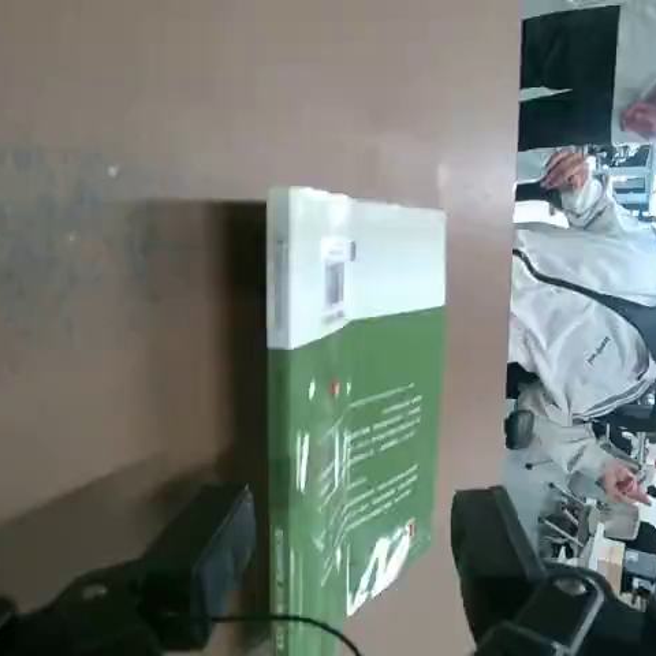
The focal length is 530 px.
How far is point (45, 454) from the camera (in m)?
0.163
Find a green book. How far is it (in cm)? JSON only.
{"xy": [354, 265], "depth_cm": 26.6}
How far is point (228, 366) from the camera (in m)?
0.229
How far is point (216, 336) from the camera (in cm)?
22.2
